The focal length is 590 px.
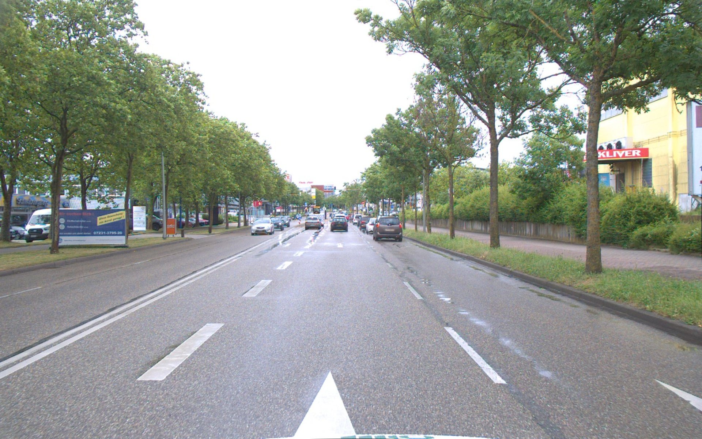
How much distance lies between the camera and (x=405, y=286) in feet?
43.1

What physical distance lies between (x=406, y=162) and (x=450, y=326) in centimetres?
3214

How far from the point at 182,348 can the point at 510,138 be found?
16979 millimetres

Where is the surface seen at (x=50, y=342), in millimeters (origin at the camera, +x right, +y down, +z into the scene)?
(-3799, 1498, 7327)

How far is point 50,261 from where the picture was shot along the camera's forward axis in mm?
22428

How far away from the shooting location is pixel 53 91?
23118 millimetres

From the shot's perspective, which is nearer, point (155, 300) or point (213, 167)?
point (155, 300)

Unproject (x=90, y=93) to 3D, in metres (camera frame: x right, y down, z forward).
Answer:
(-10.65, -4.68, 23.63)

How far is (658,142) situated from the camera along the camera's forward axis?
4058cm

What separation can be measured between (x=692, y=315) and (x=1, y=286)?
15222mm

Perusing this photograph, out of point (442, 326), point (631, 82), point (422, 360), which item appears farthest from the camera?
point (631, 82)

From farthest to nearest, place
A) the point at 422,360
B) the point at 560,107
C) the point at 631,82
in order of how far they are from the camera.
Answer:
the point at 560,107
the point at 631,82
the point at 422,360

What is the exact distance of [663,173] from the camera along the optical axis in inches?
1576

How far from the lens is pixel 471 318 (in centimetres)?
937

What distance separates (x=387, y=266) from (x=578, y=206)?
13756 mm

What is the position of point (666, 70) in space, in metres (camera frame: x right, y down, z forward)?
(6.30, -2.83, 12.01)

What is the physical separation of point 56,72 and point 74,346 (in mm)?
18840

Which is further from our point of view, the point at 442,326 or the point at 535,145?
the point at 535,145

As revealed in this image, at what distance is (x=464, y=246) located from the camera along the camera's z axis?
25638 mm

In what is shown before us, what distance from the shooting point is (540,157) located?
107 feet

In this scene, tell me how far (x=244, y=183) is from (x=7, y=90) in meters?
50.7

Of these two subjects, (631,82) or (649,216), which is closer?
(631,82)

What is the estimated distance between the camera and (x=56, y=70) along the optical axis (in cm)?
2272
